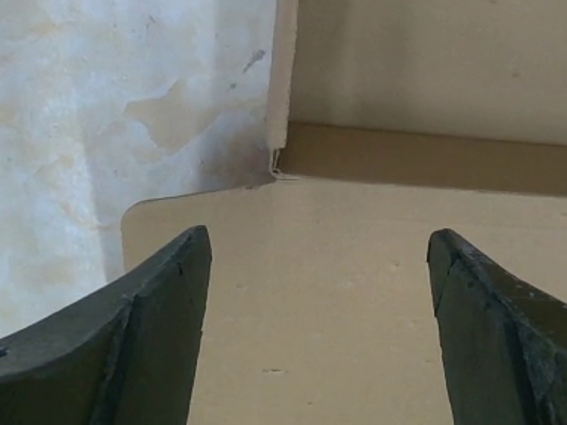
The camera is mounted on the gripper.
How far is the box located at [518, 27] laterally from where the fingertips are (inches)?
3.5 inches right
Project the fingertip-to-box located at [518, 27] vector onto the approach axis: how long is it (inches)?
Approx. 5.6 inches
